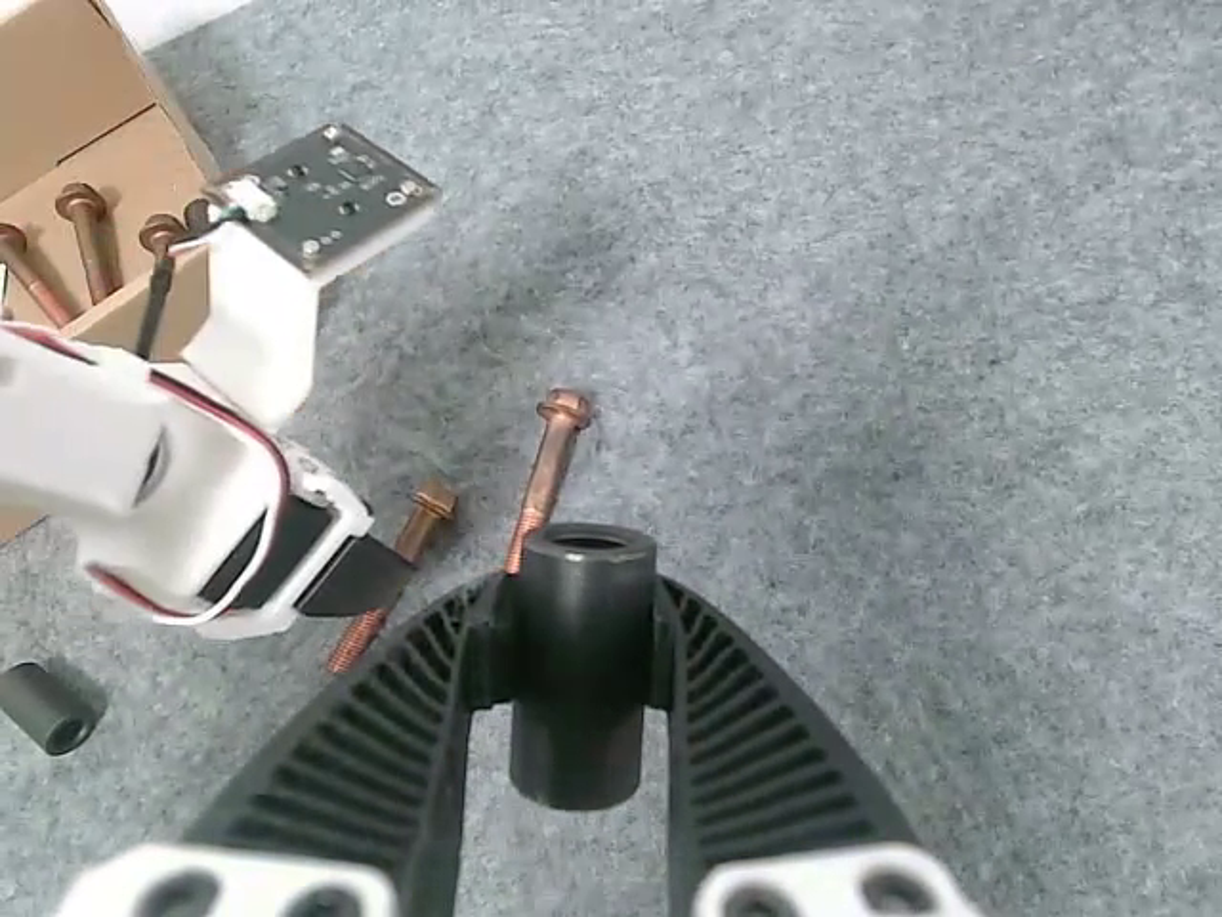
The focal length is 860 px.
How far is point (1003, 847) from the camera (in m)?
0.25
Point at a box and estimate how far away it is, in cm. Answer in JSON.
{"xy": [86, 113], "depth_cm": 41.6}
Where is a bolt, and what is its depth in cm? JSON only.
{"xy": [566, 411], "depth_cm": 31.3}
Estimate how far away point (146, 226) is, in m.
0.38
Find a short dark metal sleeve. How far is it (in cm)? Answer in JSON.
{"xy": [52, 715], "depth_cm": 30.1}
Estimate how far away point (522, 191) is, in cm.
37.4
